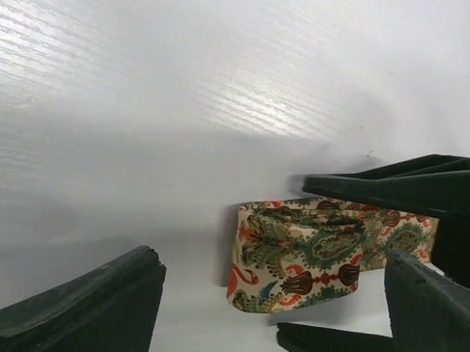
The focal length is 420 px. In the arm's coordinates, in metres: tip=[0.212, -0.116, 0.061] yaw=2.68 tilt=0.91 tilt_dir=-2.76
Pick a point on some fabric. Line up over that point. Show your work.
Fabric: pixel (308, 241)
Where the gripper would land: (196, 220)
Gap right in the picture ≈ 0.038 m
Gap up in the picture ≈ -0.010 m
Picture right, in the arm's axes = (cos(yaw), sin(yaw)) = (cos(2.68), sin(2.68)) = (-0.895, 0.445)
Picture up, in the arm's axes = (-sin(yaw), cos(yaw)) = (-0.445, -0.895)
Move = gap right × picture right + gap up × picture up = 0.038 × (-0.895, 0.445) + (-0.010) × (-0.445, -0.895) = (-0.030, 0.026) m
Target = tip + move = (0.212, -0.116) + (-0.030, 0.026) = (0.182, -0.090) m
Length of the move = √((-0.030)² + 0.026²) = 0.040 m
Lined up before moving (within 0.02 m)? 0.040 ≥ 0.02, so no
